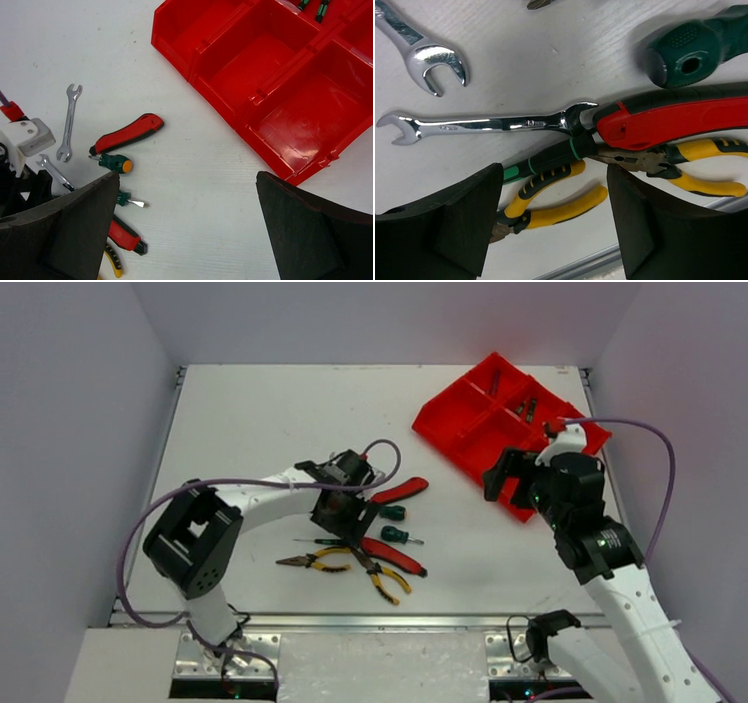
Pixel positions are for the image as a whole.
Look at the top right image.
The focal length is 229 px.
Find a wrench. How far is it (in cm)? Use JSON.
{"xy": [486, 123], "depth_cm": 15.3}
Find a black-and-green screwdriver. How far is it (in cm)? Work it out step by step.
Pixel: (550, 161)
Edge pixels: (545, 149), (551, 169)
Apparent size = sqrt((551 - 545)**2 + (169 - 149)**2) = 21 px
Actual size ~ 1.5 cm
Depth = focal length * actual size / apparent size = 229 * 1.5 / 21 = 16.4 cm
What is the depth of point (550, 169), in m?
0.16
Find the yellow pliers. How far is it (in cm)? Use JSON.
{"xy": [564, 212], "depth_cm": 19.9}
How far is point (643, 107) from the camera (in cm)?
14.0
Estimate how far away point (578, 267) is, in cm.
27.3
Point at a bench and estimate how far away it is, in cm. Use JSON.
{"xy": [521, 35], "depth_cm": 12.7}
